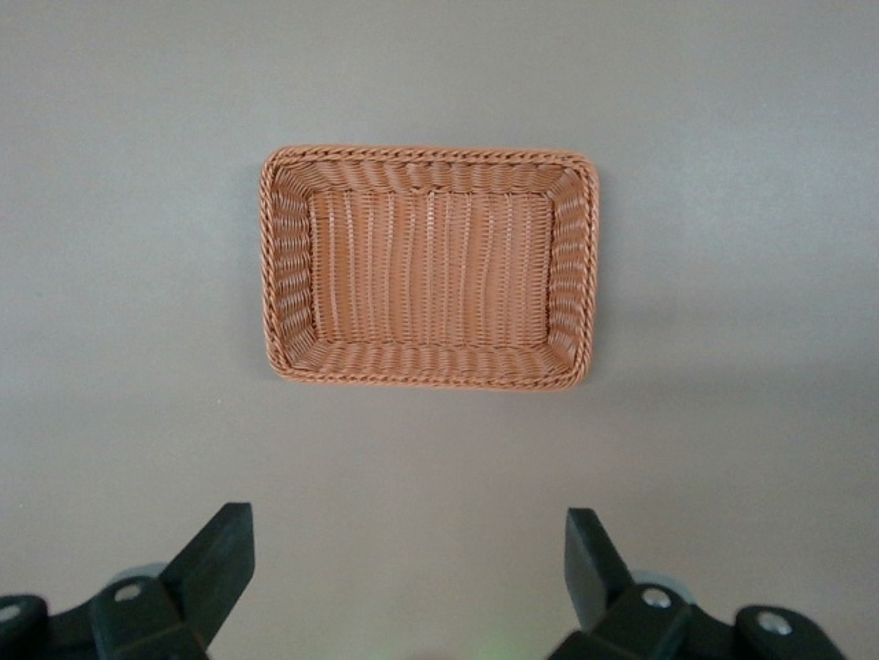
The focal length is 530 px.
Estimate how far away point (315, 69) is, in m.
0.58
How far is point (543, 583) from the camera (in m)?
0.66
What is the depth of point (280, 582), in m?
0.67
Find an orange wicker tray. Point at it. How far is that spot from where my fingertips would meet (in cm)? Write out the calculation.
Where the fingertips would meet: at (410, 537), depth ~ 16.4 cm
Orange wicker tray: at (429, 267), depth ~ 60.3 cm
Ahead = object depth - fingertip depth = 60.3 - 16.4 = 43.9 cm
Right of the fingertips ~ -0.6 cm
Down from the fingertips ~ -14.0 cm
Straight-line distance = sqrt(ahead**2 + right**2 + down**2) = sqrt(43.9**2 + (-0.6)**2 + (-14.0)**2) = 46.1 cm
